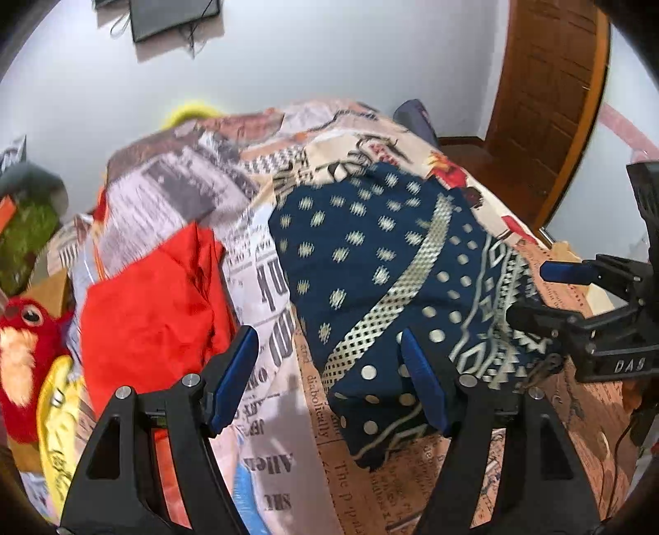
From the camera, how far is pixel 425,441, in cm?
about 15.1 centimetres

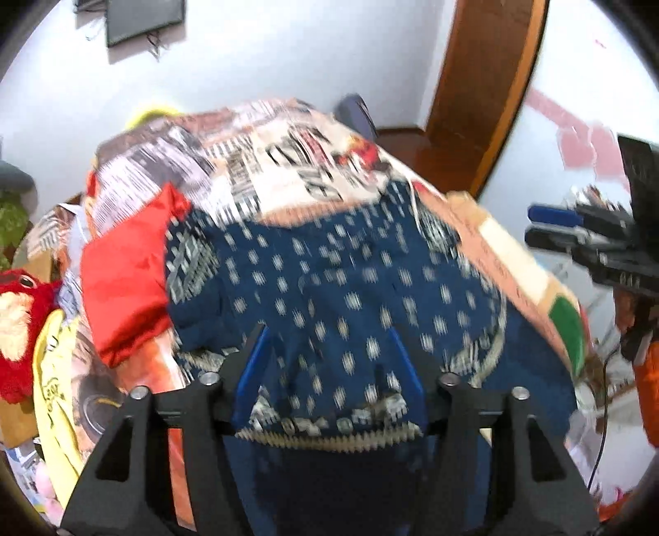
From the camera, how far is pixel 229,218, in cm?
about 39.0 centimetres

